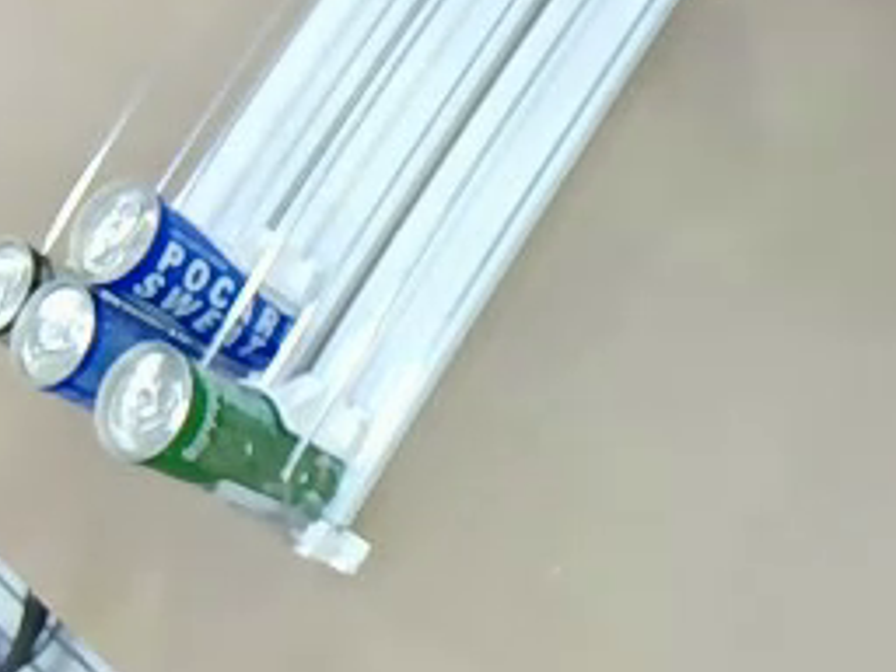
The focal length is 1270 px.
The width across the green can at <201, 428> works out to 4.8 centimeters.
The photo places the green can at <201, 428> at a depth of 51.7 centimeters.
